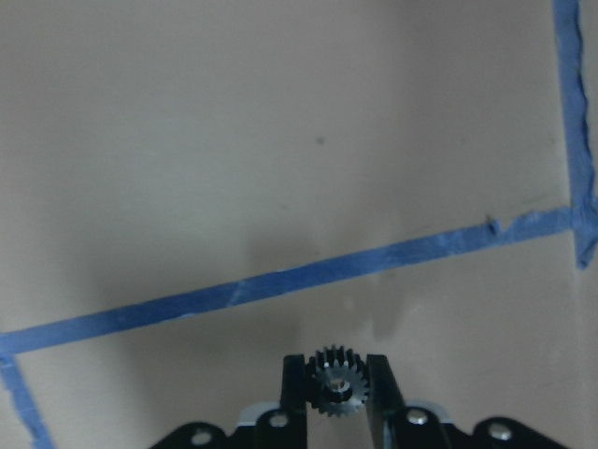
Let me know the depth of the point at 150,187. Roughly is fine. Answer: about 16 centimetres
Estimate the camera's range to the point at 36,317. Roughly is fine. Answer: about 18 centimetres
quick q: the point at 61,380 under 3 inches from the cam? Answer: no
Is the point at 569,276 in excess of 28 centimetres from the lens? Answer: no
